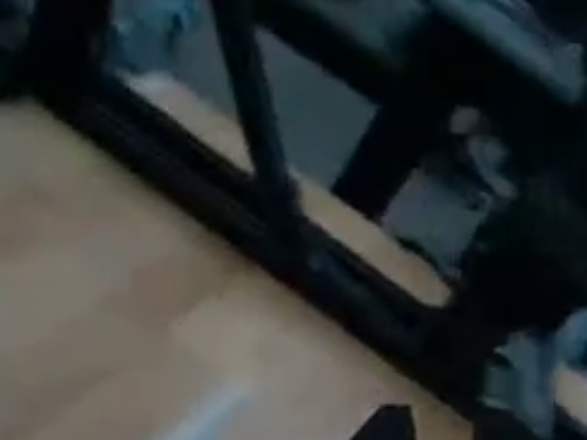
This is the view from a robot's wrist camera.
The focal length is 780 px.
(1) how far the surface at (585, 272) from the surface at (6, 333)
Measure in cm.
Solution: 33.8 centimetres
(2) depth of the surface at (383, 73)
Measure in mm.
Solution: 893 millimetres
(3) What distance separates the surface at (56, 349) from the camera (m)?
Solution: 0.407 metres
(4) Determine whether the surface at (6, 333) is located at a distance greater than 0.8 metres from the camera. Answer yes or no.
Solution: no
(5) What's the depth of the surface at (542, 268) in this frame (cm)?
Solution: 48.7 centimetres
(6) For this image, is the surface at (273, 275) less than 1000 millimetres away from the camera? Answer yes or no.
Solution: yes
